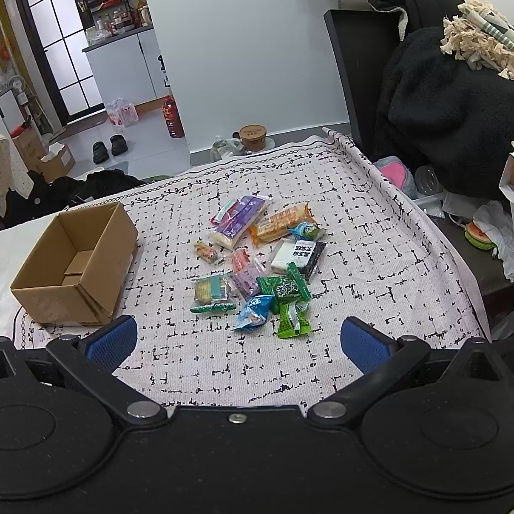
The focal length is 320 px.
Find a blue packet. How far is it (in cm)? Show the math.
Location: (254, 310)
Edge pixels: (248, 331), (258, 295)
Apparent span = sqrt((258 - 248)^2 + (331 - 295)^2) = 37 px
Physical span ≈ 4.7 cm
Distance = focal length * physical span / apparent span = 320 * 4.7 / 37 = 40.6 cm
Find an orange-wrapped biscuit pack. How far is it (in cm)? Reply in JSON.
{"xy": [281, 223], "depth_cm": 49.3}
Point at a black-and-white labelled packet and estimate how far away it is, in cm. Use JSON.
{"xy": [298, 255], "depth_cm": 43.9}
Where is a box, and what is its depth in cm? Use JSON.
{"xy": [76, 265], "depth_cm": 56.3}
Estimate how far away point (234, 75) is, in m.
1.41
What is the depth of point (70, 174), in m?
1.98
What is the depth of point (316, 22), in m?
1.23
